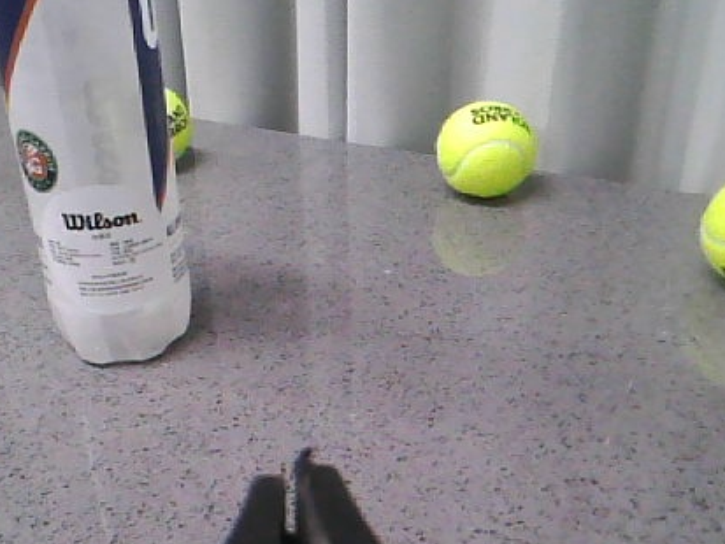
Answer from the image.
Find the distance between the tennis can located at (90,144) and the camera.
14.9 inches.

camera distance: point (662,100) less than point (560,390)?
Nope.

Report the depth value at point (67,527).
13.5 inches.

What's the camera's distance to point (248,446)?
15.4 inches.

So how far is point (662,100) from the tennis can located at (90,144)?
17.9 inches.

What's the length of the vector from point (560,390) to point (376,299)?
4.9 inches.

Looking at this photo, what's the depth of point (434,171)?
27.4 inches.

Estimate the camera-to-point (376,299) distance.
20.3 inches.

